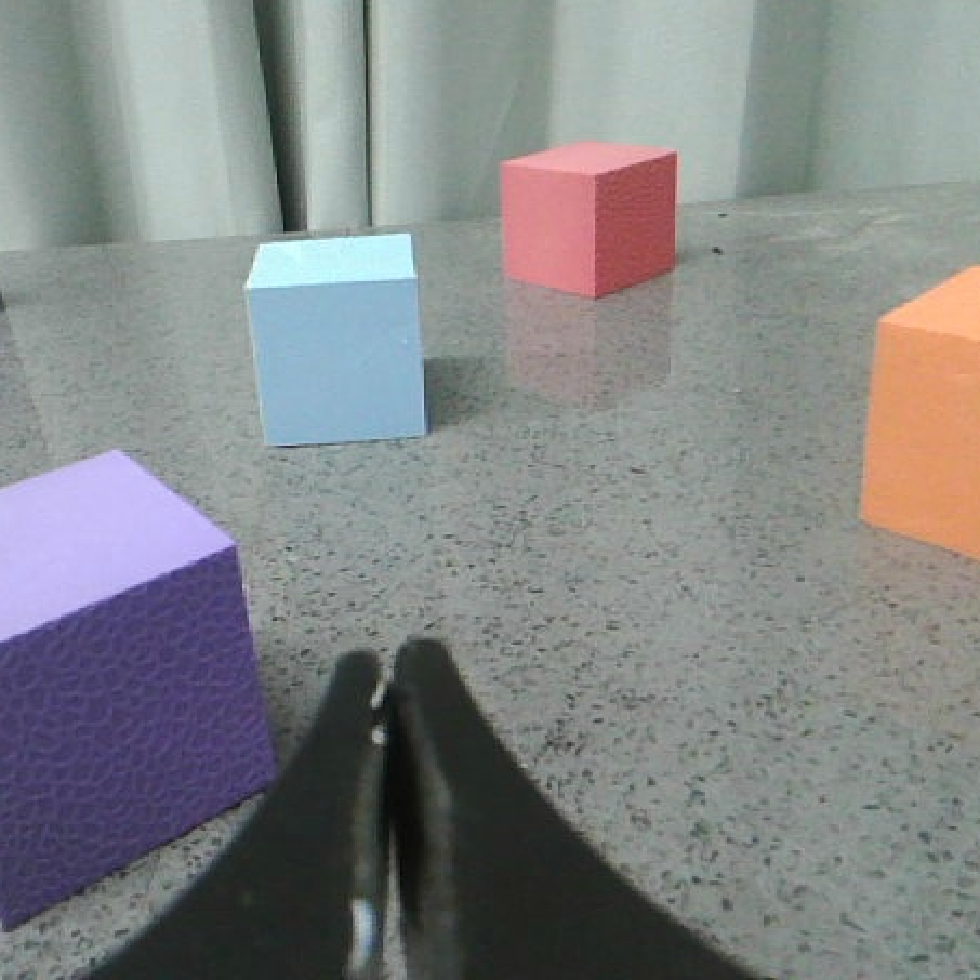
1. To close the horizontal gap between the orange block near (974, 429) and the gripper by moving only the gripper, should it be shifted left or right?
right
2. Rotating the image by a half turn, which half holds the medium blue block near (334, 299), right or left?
right
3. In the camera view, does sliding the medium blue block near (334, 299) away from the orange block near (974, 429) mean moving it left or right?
left
